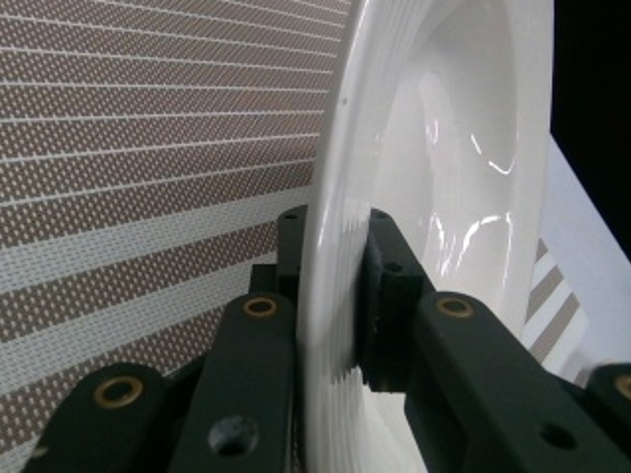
Query: What distance is the spot at pixel column 4, row 436 from the camera at?
(A) 38cm (B) 18cm (C) 9cm (D) 4cm
Result: C
Query: Estimate how far from the lens the spot at pixel column 146, row 209 is.
(A) 25cm (B) 13cm (C) 90cm (D) 48cm
Result: B
Query: What is the depth value of the spot at pixel column 2, row 196?
(A) 6cm (B) 11cm
Result: B
Query: Which lies at the greater depth: the spot at pixel column 462, row 438 or the spot at pixel column 156, row 326?
(A) the spot at pixel column 156, row 326 (B) the spot at pixel column 462, row 438
Result: A
Query: From the camera, how far is the spot at pixel column 482, row 237?
(A) 33cm (B) 12cm (C) 20cm
Result: C
Query: Judging from the image, how far is the spot at pixel column 4, row 436 from the spot at pixel column 482, row 237?
(A) 11cm (B) 18cm
Result: B
Query: Tell me the distance from the viewpoint to the spot at pixel column 503, row 28.
(A) 75cm (B) 46cm (C) 28cm (D) 17cm
Result: D
